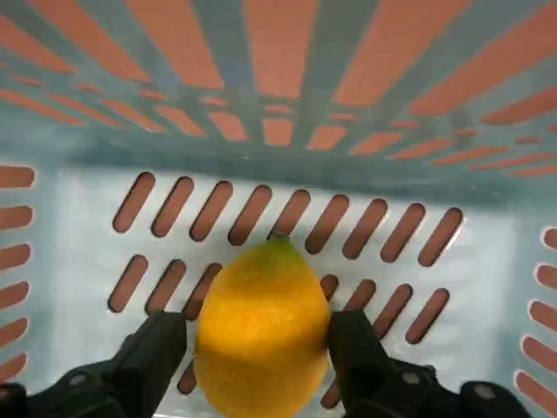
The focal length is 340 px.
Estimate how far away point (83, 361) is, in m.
0.197
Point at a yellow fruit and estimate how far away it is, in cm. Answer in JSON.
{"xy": [259, 363], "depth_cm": 11.5}
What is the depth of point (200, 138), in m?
0.166
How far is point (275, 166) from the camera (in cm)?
18.7
